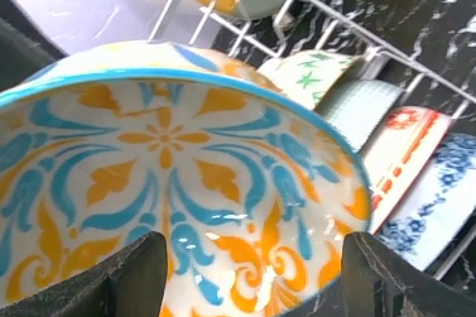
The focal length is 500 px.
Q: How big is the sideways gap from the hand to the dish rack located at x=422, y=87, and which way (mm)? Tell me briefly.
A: I'd say 144 mm right.
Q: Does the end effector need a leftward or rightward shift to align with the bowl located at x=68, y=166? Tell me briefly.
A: Left, as far as I can tell.
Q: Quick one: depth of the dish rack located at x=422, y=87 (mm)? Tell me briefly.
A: It's 461 mm away.
